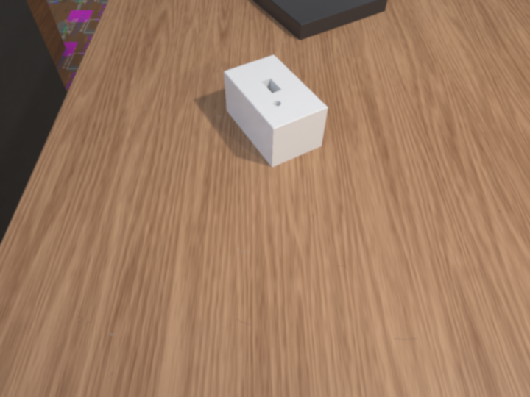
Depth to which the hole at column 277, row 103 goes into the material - 0.4 centimeters
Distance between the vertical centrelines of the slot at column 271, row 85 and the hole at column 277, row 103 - 1.9 centimeters
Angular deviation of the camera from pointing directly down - 38 deg
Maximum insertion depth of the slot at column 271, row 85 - 0.9 centimeters
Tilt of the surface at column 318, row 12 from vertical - 90 deg
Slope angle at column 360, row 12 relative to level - 90 deg
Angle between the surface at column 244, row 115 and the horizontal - 90 deg
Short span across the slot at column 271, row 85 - 0.8 centimeters
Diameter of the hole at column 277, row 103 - 0.6 centimeters
